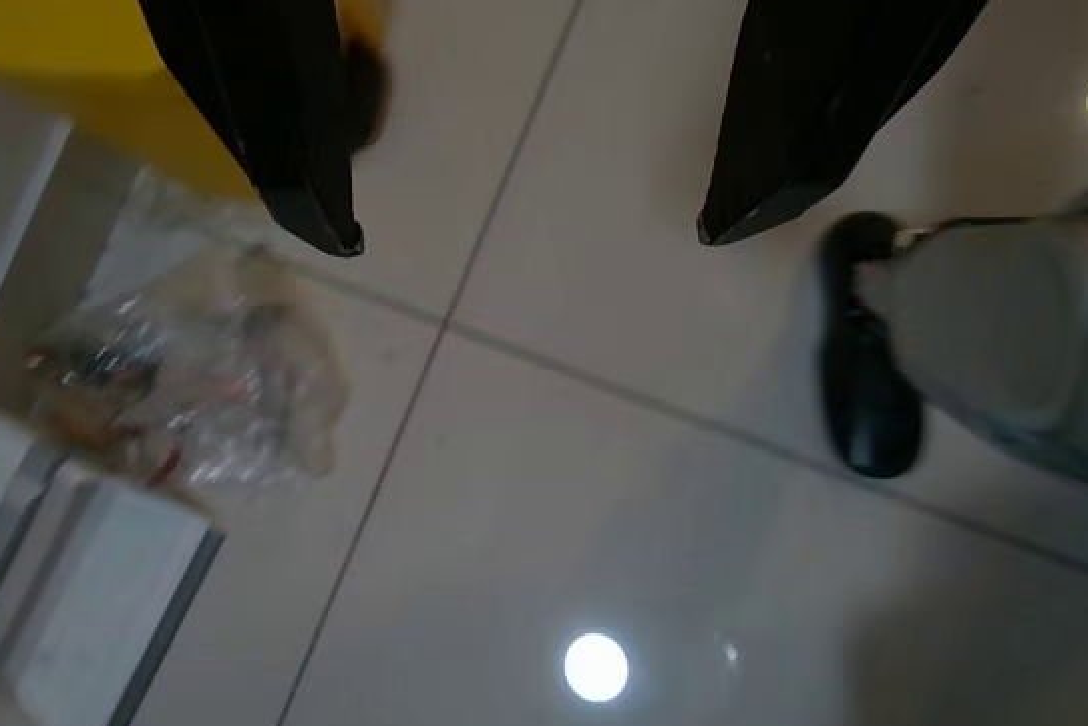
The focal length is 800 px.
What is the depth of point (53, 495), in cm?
61.5
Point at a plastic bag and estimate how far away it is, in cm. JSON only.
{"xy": [204, 379], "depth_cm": 63.6}
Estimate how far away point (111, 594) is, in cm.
64.5
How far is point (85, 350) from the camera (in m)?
0.654
